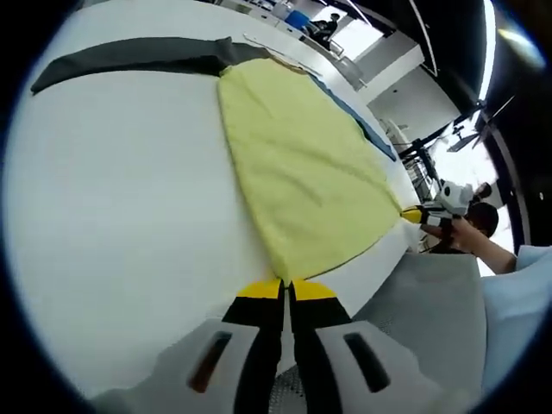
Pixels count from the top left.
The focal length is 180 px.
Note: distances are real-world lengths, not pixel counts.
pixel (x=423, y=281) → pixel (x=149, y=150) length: 37.3 cm
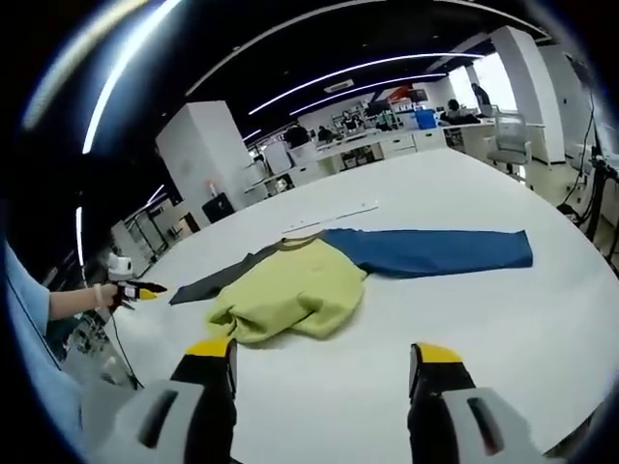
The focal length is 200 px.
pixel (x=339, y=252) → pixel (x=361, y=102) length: 651.7 cm
